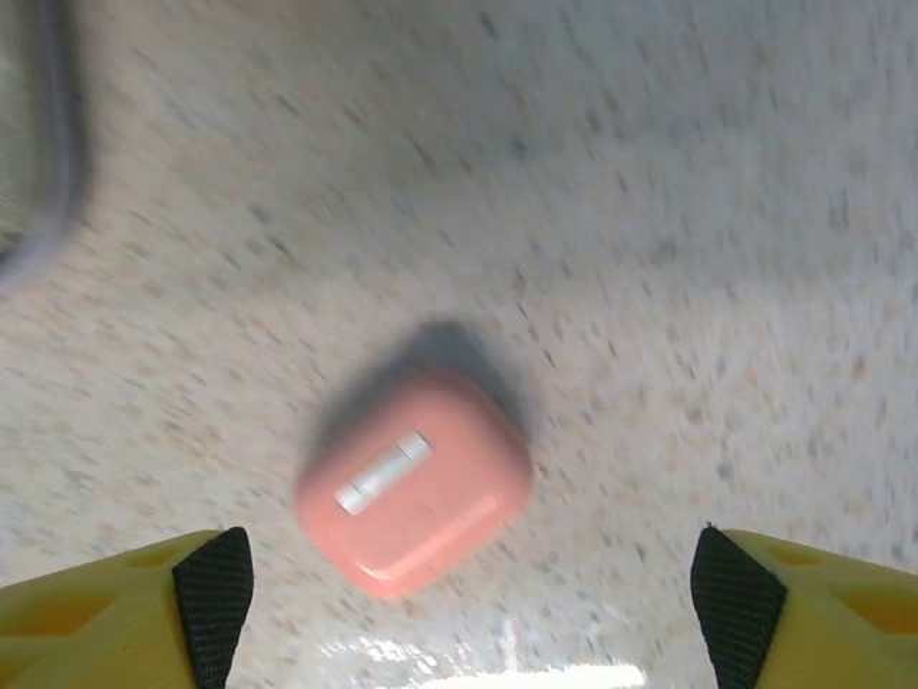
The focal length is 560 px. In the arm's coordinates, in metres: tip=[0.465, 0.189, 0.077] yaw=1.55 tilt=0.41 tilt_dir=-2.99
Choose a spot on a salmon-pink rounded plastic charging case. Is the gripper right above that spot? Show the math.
Salmon-pink rounded plastic charging case: at (432, 472)
Where the gripper would land: (481, 483)
Error right in the image ~ -0.012 m
Error up in the image ~ 0.003 m
Image right, in the arm's axes = (cos(yaw), sin(yaw)) = (cos(1.55), sin(1.55)) = (0.021, 1.000)
Image up, in the arm's axes = (-sin(yaw), cos(yaw)) = (-1.000, 0.021)
Move = error right * image right + error up * image up = -0.012 * (0.021, 1.000) + 0.003 * (-1.000, 0.021) = (-0.003, -0.012) m
Goal = tip + move = (0.465, 0.189) + (-0.003, -0.012) = (0.462, 0.177) m
Length of the move = sqrt((-0.003)**2 + (-0.012)**2) = 0.012 m
Lined up (within 0.02 m)? 0.012 < 0.02, so yes
